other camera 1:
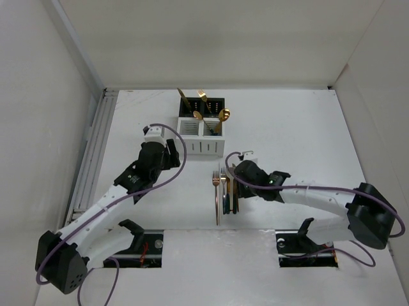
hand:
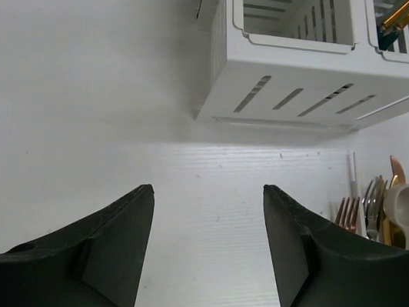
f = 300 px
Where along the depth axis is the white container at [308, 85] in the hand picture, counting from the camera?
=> 20.7 centimeters
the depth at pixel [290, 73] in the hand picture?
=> 19.0 centimeters
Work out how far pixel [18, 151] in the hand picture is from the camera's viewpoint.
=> 26.8 centimeters
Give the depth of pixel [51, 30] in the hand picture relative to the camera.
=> 29.0 centimeters
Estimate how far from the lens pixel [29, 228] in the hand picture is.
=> 26.0 centimeters
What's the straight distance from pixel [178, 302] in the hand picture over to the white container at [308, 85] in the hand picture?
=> 21.6 centimeters
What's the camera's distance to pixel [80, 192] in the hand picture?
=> 27.1 centimeters
